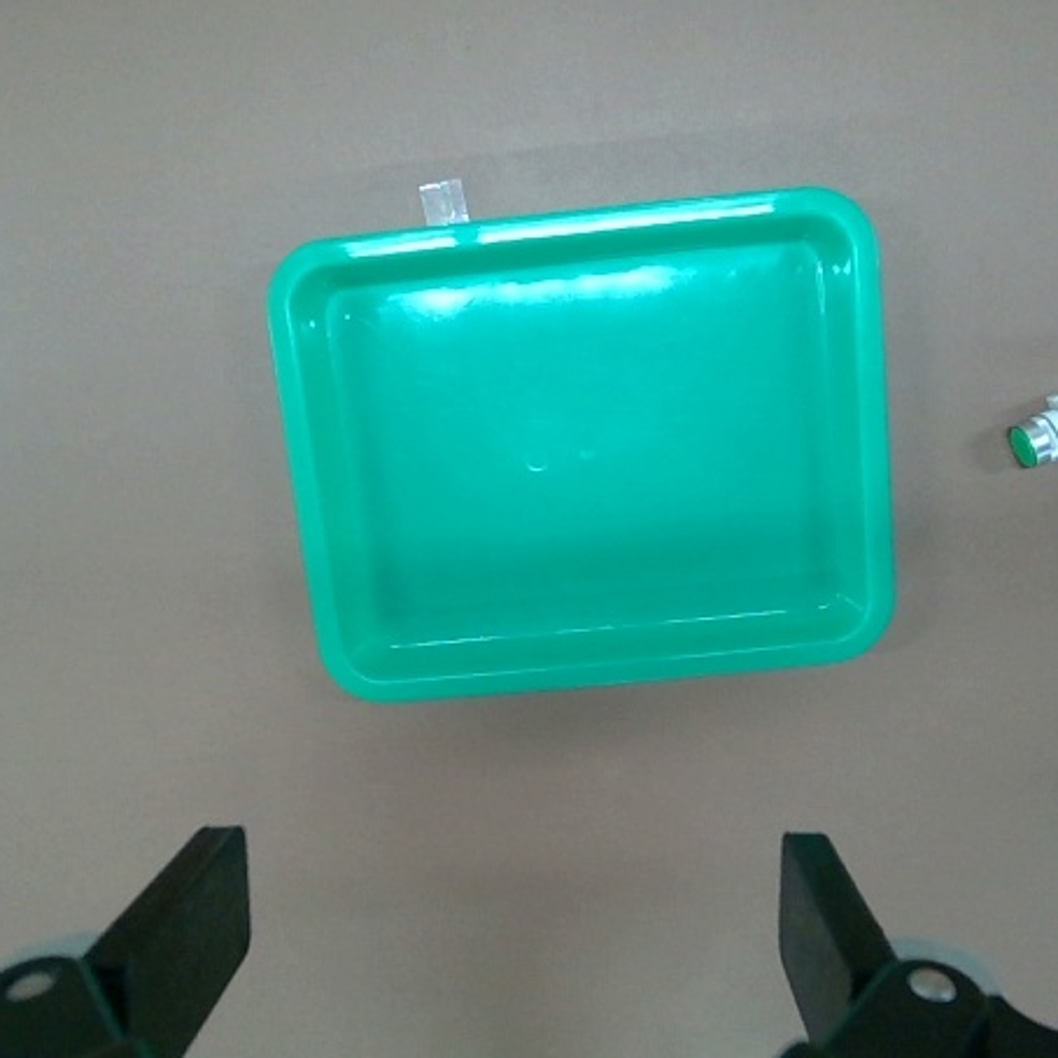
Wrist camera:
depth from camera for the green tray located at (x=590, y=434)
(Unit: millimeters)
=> 527 mm.
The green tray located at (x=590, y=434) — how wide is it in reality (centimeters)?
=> 32.8 cm.
